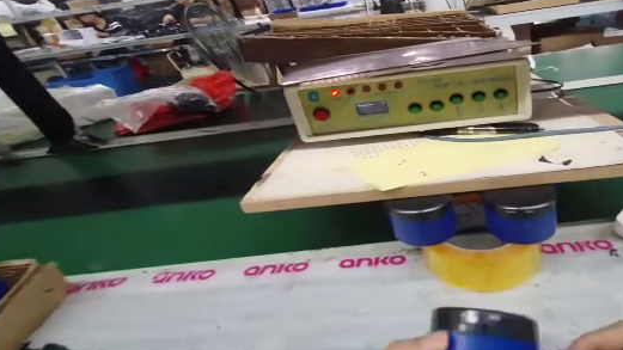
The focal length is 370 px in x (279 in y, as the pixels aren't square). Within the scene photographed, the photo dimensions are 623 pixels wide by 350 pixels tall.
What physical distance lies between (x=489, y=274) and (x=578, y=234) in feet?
0.37

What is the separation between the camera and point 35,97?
86.8 cm

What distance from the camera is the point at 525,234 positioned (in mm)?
289

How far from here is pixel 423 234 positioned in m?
0.33

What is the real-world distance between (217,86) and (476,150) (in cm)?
82.4

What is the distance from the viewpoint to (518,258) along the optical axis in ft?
0.99

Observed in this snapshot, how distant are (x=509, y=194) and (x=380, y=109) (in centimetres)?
17.9

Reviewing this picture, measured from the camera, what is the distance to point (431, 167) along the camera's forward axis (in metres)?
0.33

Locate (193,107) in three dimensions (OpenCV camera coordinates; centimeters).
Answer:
(-26.3, -20.7, 91.5)

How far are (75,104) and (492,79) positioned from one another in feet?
3.53

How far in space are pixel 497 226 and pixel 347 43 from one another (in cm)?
46.6

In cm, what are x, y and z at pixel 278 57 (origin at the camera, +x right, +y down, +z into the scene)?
(-5.8, -26.4, 63.1)

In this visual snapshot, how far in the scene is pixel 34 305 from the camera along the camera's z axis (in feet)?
1.47

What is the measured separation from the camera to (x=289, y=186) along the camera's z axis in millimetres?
366

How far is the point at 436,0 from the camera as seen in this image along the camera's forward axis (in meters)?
1.66

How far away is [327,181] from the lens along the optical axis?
1.163 ft

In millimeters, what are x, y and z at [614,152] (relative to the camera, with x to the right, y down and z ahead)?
(252, -20, 267)

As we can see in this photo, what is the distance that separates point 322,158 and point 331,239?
0.393 ft
